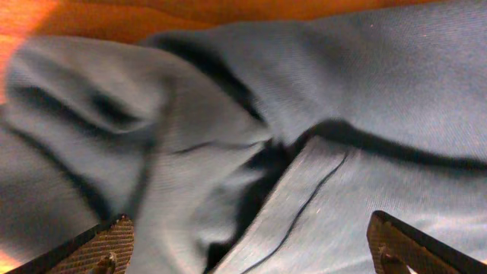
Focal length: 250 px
Gripper-frame vertical error to the garment at <244, 132> in cm? Reply in plain English.
Answer: Nudge it 1.0 cm up.
Approach-axis distance from fingertips to the garment at <244, 132>, please. Measure in cm. Reply in plain English.
Answer: 6.2 cm or so.
